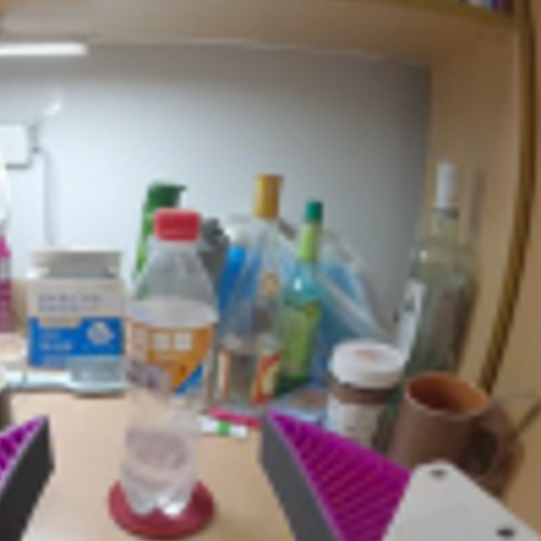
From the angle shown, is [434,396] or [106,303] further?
[106,303]

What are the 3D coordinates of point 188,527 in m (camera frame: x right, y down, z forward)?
(-0.057, 0.217, 0.357)

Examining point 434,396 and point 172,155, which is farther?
point 172,155

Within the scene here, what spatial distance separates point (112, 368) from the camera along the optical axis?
0.586 metres

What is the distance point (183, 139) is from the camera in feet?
2.599

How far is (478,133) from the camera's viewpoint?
21.41 inches

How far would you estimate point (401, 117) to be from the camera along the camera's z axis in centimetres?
82.1

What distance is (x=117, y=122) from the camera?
771mm

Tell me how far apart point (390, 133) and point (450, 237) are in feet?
1.134

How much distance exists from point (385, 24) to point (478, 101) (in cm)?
15.4

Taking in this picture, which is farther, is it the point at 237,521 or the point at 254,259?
the point at 254,259

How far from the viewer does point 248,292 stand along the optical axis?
0.558 metres

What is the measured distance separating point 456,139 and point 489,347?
0.924 feet

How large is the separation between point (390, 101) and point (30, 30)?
2.010ft

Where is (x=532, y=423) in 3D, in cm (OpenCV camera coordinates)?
(27.7, 15.6, 40.9)

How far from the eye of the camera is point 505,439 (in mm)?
432

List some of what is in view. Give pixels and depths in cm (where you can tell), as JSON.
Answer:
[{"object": "small clear glass", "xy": [161, 445]}, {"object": "round red coaster", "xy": [161, 516]}, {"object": "white jar", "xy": [363, 390], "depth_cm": 48.4}, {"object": "mug", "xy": [450, 428], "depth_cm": 42.8}, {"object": "red cap", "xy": [177, 226]}]

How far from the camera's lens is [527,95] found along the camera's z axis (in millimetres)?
427
